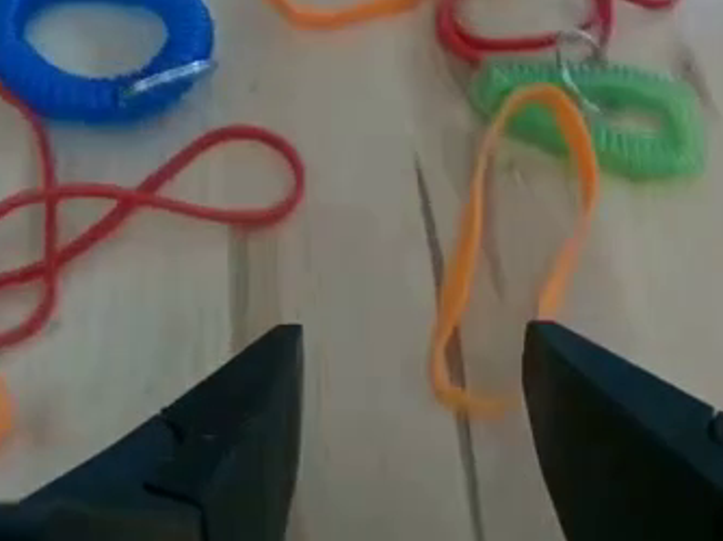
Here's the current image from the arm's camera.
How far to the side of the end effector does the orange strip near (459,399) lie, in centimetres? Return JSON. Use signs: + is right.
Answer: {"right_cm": 0.9}
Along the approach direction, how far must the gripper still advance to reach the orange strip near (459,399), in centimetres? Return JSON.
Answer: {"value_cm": 2.5}
